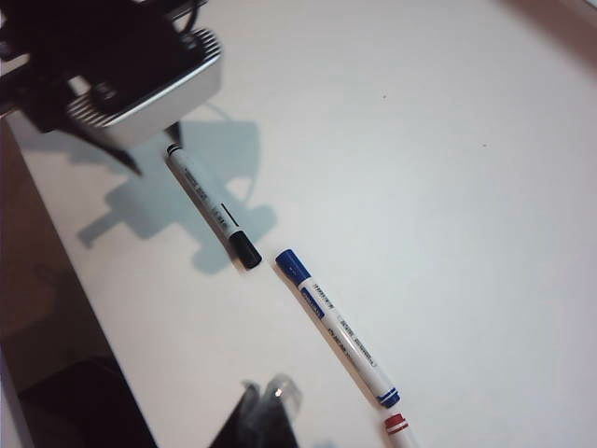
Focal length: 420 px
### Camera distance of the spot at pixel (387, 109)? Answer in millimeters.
roughly 458 mm

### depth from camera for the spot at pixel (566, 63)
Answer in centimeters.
roughly 51 cm

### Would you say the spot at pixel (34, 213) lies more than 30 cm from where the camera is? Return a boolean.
true

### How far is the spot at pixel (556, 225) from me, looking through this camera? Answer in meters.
roughly 0.40 m

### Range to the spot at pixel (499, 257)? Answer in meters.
roughly 0.38 m

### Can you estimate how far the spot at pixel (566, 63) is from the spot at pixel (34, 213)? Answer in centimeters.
roughly 61 cm

